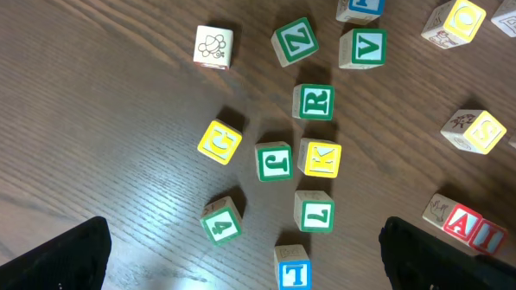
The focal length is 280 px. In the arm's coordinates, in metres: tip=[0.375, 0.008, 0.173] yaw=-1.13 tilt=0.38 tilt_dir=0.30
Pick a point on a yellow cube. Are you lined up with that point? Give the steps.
Yellow cube: at (220, 139)
Spot straight below the gripper: (232, 159)
Offset right in the picture ≈ -0.010 m
Offset up in the picture ≈ 0.017 m
Picture right, in the arm's axes = (cos(yaw), sin(yaw)) = (cos(-1.13), sin(-1.13)) = (0.427, -0.904)
Picture up, in the arm's axes = (-sin(yaw), cos(yaw)) = (0.904, 0.427)
Move = offset right × picture right + offset up × picture up = -0.010 × (0.427, -0.904) + 0.017 × (0.904, 0.427) = (0.011, 0.016) m
New position = tip + move = (0.375, 0.008) + (0.011, 0.016) = (0.386, 0.024) m
Distance to move = √(0.011² + 0.016²) = 0.019 m
Lined up (within 0.02 m)? 0.019 < 0.02, so yes
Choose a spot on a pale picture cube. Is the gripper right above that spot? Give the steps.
Pale picture cube: at (215, 38)
Spot straight below the gripper: (232, 159)
Offset right in the picture ≈ -0.015 m
Offset up in the picture ≈ 0.102 m
Picture right, in the arm's axes = (cos(yaw), sin(yaw)) = (cos(-1.13), sin(-1.13)) = (0.427, -0.904)
Picture up, in the arm's axes = (-sin(yaw), cos(yaw)) = (0.904, 0.427)
Move = offset right × picture right + offset up × picture up = -0.015 × (0.427, -0.904) + 0.102 × (0.904, 0.427) = (0.086, 0.057) m
New position = tip + move = (0.375, 0.008) + (0.086, 0.057) = (0.461, 0.065) m
Distance to move = √(0.086² + 0.057²) = 0.103 m
Lined up (within 0.02 m)? 0.103 ≥ 0.02, so no
